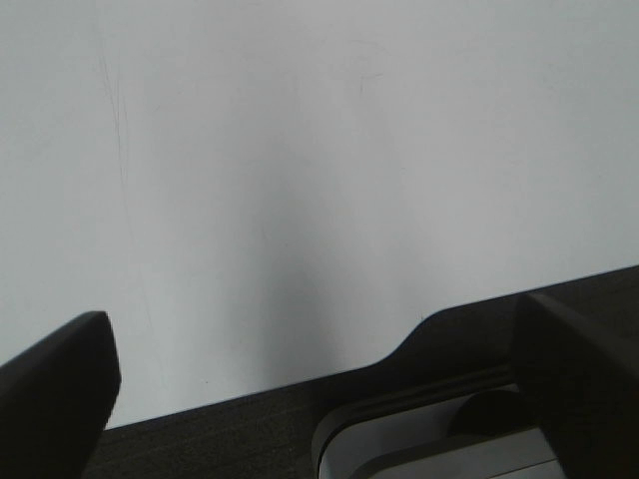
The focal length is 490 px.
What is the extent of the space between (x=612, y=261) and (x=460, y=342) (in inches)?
31.92

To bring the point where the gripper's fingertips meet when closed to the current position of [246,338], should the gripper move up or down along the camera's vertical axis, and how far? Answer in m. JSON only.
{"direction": "down", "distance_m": 0.047}

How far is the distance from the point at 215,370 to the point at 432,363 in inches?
34.79

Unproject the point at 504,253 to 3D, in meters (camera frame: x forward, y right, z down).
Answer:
(0.350, 0.132, 0.026)

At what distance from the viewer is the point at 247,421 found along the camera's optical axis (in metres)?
1.049

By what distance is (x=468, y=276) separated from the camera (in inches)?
13.55

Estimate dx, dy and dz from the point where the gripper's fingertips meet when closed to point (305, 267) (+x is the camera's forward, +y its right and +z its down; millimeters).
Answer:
(214, -9, 3)

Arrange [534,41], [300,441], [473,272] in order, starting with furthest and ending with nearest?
[300,441], [534,41], [473,272]

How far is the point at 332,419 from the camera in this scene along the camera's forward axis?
40.42 inches

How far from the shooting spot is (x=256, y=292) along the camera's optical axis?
0.328m

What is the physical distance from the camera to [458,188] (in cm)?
35.7

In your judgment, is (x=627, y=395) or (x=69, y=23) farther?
(x=69, y=23)

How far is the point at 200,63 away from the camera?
1.180 feet

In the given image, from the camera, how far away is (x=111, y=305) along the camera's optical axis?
319 millimetres

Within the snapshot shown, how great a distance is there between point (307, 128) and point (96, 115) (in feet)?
0.481

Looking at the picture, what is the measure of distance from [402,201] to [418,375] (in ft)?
2.779

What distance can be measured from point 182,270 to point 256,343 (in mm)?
69

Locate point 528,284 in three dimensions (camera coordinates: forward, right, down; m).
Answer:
(0.347, 0.148, 0.047)

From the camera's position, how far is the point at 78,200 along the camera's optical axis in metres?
0.332

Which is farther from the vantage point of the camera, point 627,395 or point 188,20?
point 188,20

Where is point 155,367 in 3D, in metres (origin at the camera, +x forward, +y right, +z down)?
(0.313, -0.102, 0.095)

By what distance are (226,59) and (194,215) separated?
0.118 m

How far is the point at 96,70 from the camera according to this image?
13.84 inches

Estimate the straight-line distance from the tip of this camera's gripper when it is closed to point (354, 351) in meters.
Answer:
0.215

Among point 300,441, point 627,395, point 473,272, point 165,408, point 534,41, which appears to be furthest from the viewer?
point 300,441

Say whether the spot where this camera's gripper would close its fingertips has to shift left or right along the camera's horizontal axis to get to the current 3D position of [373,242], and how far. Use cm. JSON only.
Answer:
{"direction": "right", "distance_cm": 3.9}

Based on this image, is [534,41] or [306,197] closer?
[306,197]
